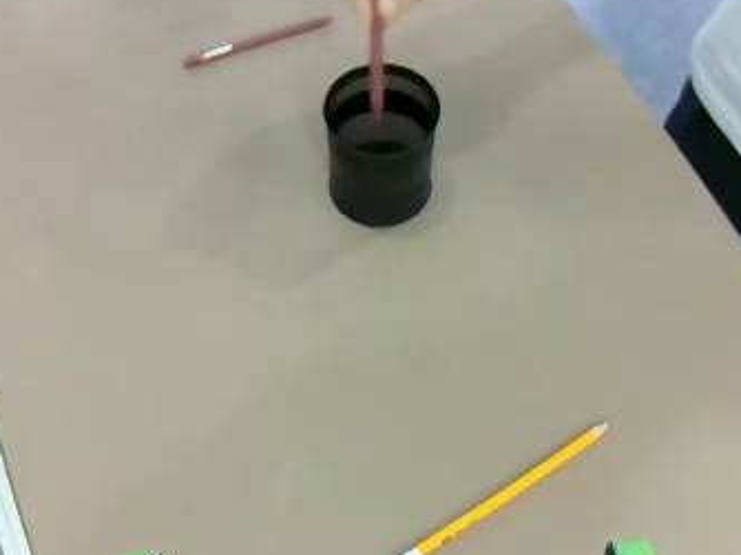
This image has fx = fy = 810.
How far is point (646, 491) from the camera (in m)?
0.544
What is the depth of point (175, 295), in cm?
60.2
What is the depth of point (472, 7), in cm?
71.4
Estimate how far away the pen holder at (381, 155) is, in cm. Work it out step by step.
Real size ~ 7.1 cm
Opposite edges: (330, 145), (432, 145)
Size in pixels = 432 - 330 = 102 px
Depth = focal length * real size / size in pixels = 810 * 7.1 / 102 = 56.4 cm
